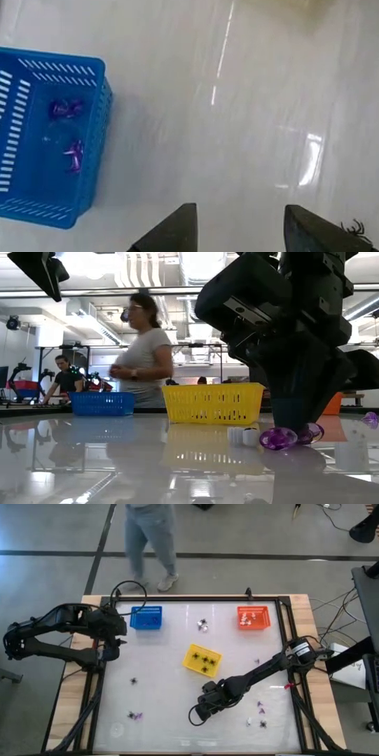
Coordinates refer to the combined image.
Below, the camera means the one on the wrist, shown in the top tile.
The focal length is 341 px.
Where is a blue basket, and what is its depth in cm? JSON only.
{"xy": [30, 134], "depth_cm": 35.6}
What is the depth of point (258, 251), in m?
0.327
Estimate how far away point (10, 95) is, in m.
0.336
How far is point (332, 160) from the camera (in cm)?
33.0
